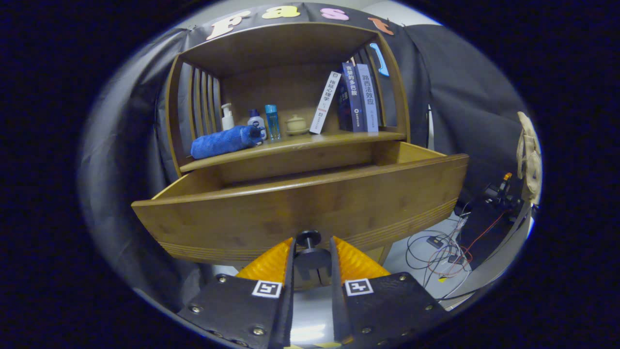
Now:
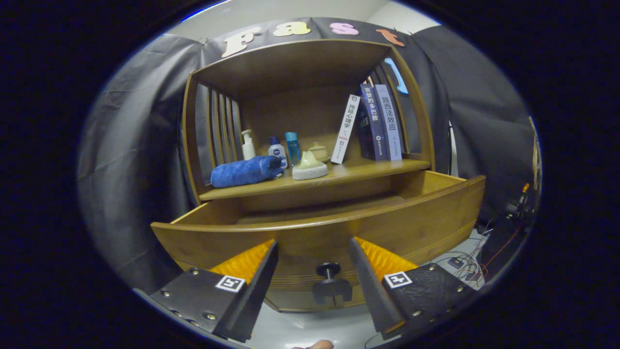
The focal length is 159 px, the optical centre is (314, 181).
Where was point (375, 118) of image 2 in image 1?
[354, 93]
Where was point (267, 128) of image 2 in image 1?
[247, 103]
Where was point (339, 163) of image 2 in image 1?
[317, 133]
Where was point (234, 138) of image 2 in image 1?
[214, 113]
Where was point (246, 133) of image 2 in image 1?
[226, 106]
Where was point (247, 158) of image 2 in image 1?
[227, 129]
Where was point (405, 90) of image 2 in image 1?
[386, 72]
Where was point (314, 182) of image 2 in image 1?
[293, 145]
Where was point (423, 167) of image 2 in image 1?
[398, 138]
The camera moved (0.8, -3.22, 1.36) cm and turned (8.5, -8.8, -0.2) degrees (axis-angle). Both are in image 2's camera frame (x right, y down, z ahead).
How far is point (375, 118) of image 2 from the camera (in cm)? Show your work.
Match in image 1: (354, 93)
Lens distortion: too large to triangulate
Depth ≈ 38.9 cm
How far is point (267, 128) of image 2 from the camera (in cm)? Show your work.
Match in image 1: (247, 103)
Lens distortion: too large to triangulate
Depth ≈ 60.0 cm
